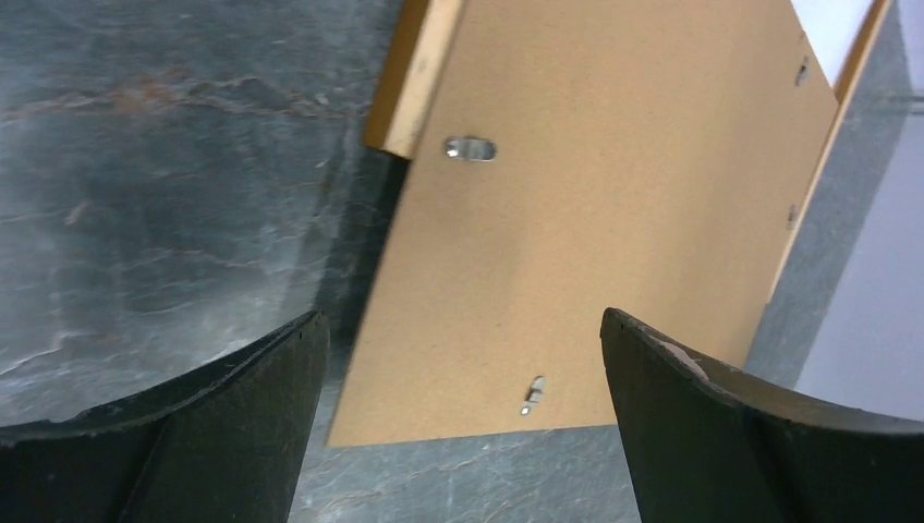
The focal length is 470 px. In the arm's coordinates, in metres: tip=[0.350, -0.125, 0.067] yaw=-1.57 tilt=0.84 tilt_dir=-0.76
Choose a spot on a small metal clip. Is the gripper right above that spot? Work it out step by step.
Small metal clip: at (473, 149)
Going straight down, the gripper lands at: (406, 290)
Gap right in the picture ≈ 0.031 m
Gap up in the picture ≈ 0.050 m
Picture right, in the arm's axes = (cos(yaw), sin(yaw)) = (cos(-1.57), sin(-1.57)) = (0.001, -1.000)
Picture up, in the arm's axes = (-sin(yaw), cos(yaw)) = (1.000, 0.001)
Move = gap right × picture right + gap up × picture up = 0.031 × (0.001, -1.000) + 0.050 × (1.000, 0.001) = (0.050, -0.031) m
New position = tip + move = (0.350, -0.125) + (0.050, -0.031) = (0.400, -0.156) m
Length of the move = √(0.050² + (-0.031)²) = 0.059 m
Lined up (within 0.02 m)? 0.059 ≥ 0.02, so no
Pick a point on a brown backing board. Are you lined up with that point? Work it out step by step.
Brown backing board: at (653, 122)
Going straight down, the gripper lands at: (406, 290)
Gap right in the picture ≈ 0.153 m
Gap up in the picture ≈ 0.058 m
Picture right, in the arm's axes = (cos(yaw), sin(yaw)) = (cos(-1.57), sin(-1.57)) = (0.001, -1.000)
Picture up, in the arm's axes = (-sin(yaw), cos(yaw)) = (1.000, 0.001)
Move = gap right × picture right + gap up × picture up = 0.153 × (0.001, -1.000) + 0.058 × (1.000, 0.001) = (0.058, -0.153) m
New position = tip + move = (0.350, -0.125) + (0.058, -0.153) = (0.408, -0.278) m
Length of the move = √(0.058² + (-0.153)²) = 0.164 m
Lined up (within 0.02 m)? 0.164 ≥ 0.02, so no
